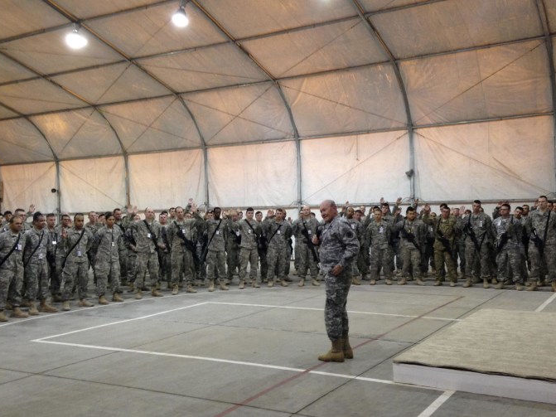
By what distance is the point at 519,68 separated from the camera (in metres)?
14.6

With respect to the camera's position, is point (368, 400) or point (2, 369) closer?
point (368, 400)

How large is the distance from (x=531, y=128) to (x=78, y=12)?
12.9 m

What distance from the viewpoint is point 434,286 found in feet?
41.7

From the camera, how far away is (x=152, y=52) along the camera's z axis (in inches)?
643

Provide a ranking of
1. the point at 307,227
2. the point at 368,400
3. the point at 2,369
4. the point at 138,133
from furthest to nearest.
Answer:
the point at 138,133
the point at 307,227
the point at 2,369
the point at 368,400

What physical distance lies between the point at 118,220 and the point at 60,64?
6939 millimetres

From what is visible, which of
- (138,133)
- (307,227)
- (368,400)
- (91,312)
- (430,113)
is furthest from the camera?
(138,133)

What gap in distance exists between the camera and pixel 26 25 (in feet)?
49.5

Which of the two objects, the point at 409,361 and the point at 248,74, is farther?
the point at 248,74

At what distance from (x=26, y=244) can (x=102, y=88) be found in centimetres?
1000

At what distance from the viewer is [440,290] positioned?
11913mm

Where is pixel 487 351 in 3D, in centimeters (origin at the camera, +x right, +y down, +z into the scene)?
(209, 143, 549)

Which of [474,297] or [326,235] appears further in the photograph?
[474,297]

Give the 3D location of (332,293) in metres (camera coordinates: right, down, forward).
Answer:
(0.61, 0.96, 6.15)

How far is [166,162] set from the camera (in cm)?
2148

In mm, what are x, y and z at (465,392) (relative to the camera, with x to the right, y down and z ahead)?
(1686, 1657, 4959)

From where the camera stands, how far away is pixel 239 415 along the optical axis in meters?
4.55

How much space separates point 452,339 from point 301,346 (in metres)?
1.88

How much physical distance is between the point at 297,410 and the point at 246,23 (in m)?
12.1

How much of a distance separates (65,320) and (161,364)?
12.7 ft

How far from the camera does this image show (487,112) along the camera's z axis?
15.8 metres

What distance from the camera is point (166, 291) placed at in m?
13.0
